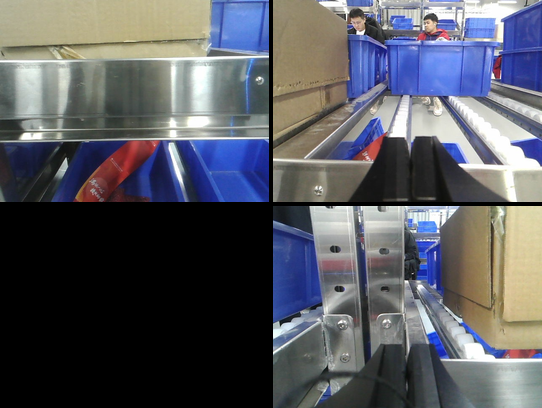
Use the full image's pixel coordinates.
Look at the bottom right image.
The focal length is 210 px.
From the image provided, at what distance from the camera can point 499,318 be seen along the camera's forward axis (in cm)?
25.2

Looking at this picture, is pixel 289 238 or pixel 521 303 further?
pixel 289 238

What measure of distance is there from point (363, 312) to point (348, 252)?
8.3 cm

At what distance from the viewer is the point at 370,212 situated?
24.3 centimetres

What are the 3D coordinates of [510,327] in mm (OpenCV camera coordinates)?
(132, 35, 256)

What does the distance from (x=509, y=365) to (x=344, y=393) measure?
165mm

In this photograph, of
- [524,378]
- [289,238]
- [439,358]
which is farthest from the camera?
[289,238]

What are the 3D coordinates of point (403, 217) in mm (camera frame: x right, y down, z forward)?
(2, -95, 243)

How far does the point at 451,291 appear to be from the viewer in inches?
18.27

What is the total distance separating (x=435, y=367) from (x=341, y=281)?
20.9 centimetres

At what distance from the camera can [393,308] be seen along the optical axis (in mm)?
284

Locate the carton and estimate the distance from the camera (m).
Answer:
[471,256], 0.307 m

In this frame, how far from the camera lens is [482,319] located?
0.963 ft

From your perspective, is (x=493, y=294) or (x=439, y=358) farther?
(x=493, y=294)

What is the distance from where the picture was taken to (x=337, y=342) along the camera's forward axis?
289mm

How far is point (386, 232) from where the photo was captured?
0.806 feet

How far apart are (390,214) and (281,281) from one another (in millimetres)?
274

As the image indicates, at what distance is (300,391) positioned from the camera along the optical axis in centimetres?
23.7
